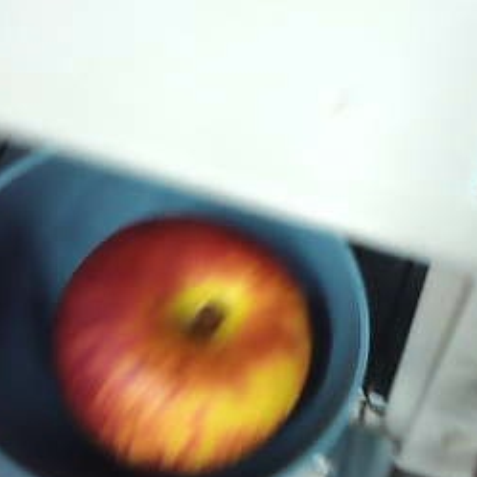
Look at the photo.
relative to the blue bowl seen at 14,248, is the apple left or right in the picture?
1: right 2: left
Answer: 1: right
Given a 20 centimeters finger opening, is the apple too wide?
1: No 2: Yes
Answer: 1: No
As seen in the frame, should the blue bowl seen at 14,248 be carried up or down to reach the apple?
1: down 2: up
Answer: 1: down
